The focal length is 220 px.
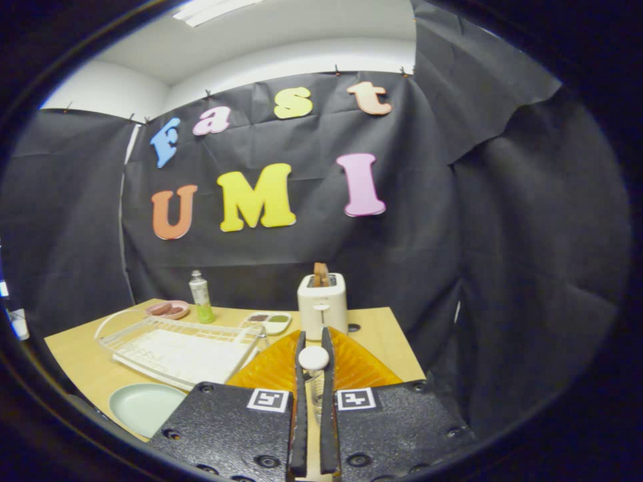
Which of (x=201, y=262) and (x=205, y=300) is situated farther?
(x=201, y=262)

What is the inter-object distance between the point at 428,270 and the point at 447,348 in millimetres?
512

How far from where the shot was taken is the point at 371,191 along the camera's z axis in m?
0.852

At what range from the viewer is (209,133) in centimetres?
87.6

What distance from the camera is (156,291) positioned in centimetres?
88.2

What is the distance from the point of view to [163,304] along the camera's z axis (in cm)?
71.9

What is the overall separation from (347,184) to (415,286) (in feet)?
1.858

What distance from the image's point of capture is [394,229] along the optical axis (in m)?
0.853

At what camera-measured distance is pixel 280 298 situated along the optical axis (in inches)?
34.46

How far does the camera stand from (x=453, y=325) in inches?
31.65

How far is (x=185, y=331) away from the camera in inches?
20.83

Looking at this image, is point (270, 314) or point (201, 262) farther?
point (201, 262)

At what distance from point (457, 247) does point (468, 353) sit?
0.544m

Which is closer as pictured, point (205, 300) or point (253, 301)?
point (205, 300)

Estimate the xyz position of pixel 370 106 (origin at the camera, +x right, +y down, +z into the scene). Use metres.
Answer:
(0.243, -0.748, 0.828)

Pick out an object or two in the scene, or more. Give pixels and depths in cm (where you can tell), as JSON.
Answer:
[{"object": "white spoon", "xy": [313, 357]}, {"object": "pale green plate", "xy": [144, 406]}, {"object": "pink dish", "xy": [167, 309], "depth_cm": 69.4}, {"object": "white dish rack", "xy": [179, 348], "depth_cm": 40.2}, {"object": "white toaster", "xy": [321, 304], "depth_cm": 51.8}, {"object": "white two-part tray", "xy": [269, 322], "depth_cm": 65.1}]

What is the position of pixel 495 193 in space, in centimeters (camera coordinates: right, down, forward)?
(57.5, -18.4, 51.8)

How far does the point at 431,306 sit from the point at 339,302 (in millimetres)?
565
